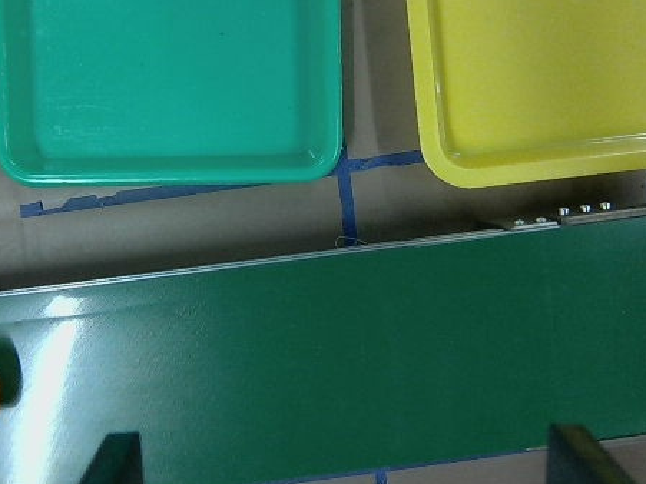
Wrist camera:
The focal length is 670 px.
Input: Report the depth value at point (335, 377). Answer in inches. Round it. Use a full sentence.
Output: Seen from the camera, point (335, 377) lies at a depth of 18 inches.
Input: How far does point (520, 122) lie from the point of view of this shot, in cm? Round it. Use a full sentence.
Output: The camera sees point (520, 122) at a depth of 51 centimetres.
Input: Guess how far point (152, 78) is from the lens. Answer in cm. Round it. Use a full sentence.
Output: From where the picture was taken, point (152, 78) is about 49 centimetres away.
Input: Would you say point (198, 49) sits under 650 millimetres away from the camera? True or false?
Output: true
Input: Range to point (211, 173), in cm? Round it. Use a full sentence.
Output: From the viewpoint of this photo, point (211, 173) is 48 centimetres away.
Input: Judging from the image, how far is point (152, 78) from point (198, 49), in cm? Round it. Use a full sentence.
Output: The segment joining point (152, 78) and point (198, 49) has a length of 4 centimetres.
